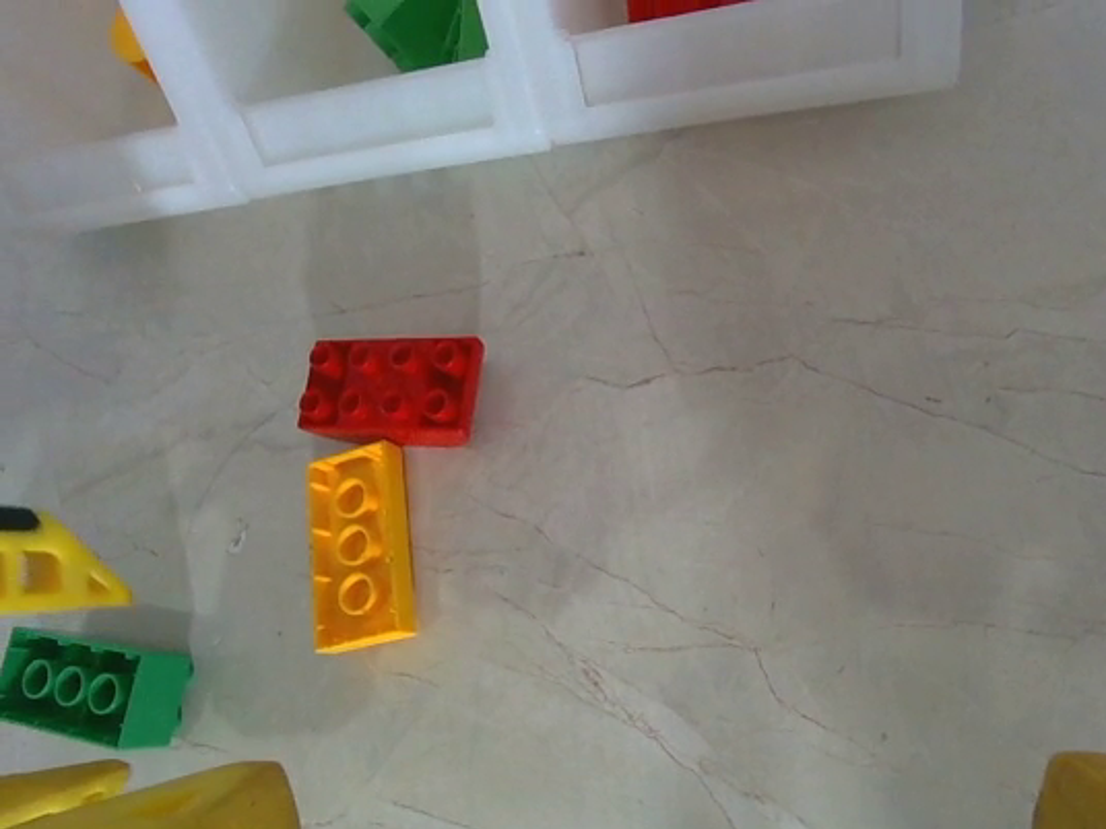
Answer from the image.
(1) Does a tool sliding straight from the green brick near (x=79, y=689) to the red lego near (x=405, y=392) move toward the image's right edge?
Solution: Yes
(2) Explaining to a person looking back at the camera: is the green brick near (x=79, y=689) on their left or right relative to the red lego near (x=405, y=392)?
Solution: Right
